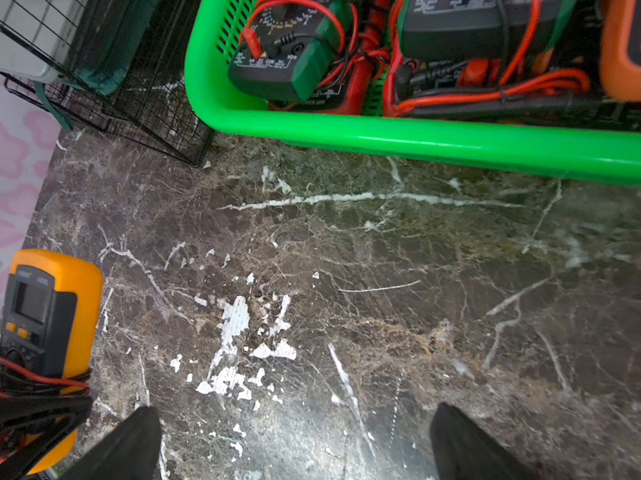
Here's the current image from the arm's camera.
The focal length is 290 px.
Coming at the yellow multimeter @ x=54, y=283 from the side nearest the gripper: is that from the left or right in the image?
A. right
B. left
A. right

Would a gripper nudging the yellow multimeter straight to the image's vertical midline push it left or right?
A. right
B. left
A. right

